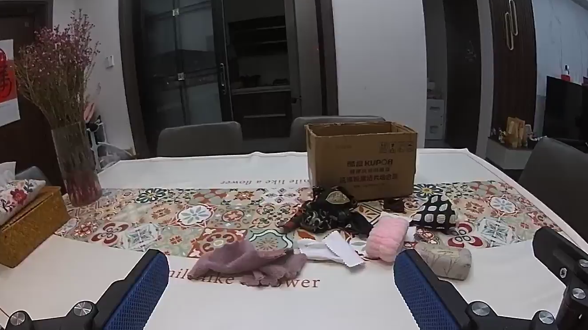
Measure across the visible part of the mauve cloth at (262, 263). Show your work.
Actual size ≈ 15.9 cm
Opposite edges: (199, 257), (301, 268)
Apparent size = √((301 - 199)² + (268 - 257)²) = 103 px
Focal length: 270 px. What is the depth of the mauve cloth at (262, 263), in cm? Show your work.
Distance = focal length · actual size / apparent size = 270 · 15.9 / 103 = 41.7 cm
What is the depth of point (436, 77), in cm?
340.1
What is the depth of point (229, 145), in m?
1.023
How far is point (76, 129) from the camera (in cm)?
61.7
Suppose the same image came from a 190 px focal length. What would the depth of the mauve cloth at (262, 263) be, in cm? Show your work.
Distance = focal length · actual size / apparent size = 190 · 15.9 / 103 = 29.3 cm
